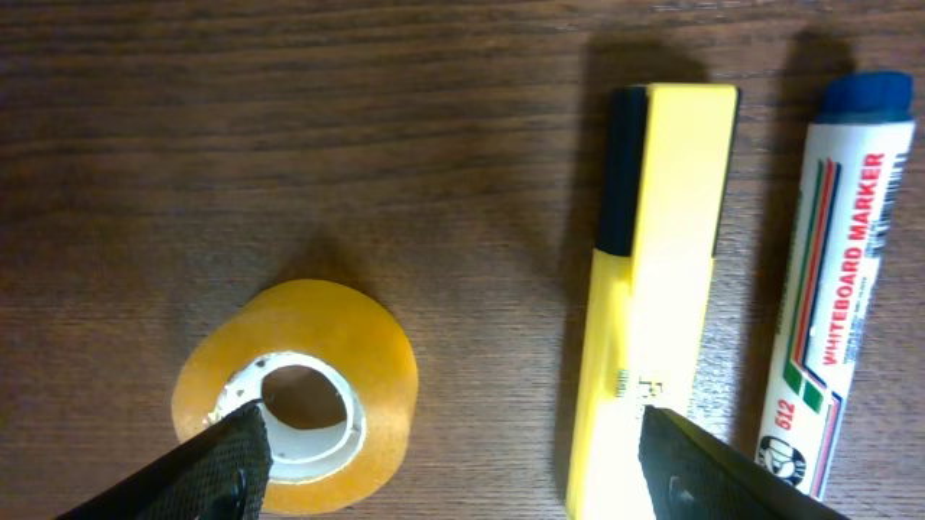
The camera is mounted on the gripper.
Which way, right or left, should you tell someone standing in front of the camera and facing it to turn so the tape roll at pixel (312, 325) is straight ahead?
Right
If the yellow highlighter at pixel (672, 120) and the tape roll at pixel (312, 325) traded places, would the yellow highlighter at pixel (672, 120) then be on the left or right of the tape roll at pixel (312, 325) in the photo?
Left
Is the yellow highlighter at pixel (672, 120) most distant from the left or right edge of the photo?
Left
